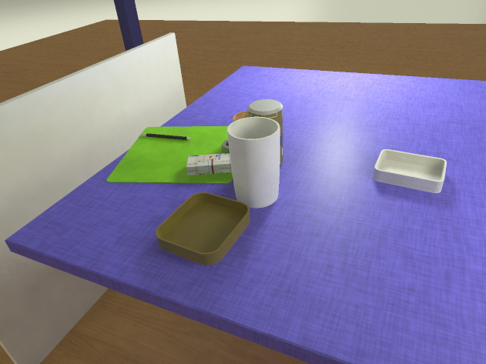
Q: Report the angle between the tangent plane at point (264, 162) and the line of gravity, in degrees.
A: 1
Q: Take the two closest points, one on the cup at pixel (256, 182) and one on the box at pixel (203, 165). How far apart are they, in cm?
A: 4.2
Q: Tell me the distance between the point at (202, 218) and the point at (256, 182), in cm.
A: 10.7
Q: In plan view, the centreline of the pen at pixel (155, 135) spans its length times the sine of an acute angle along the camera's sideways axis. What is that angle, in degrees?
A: 70
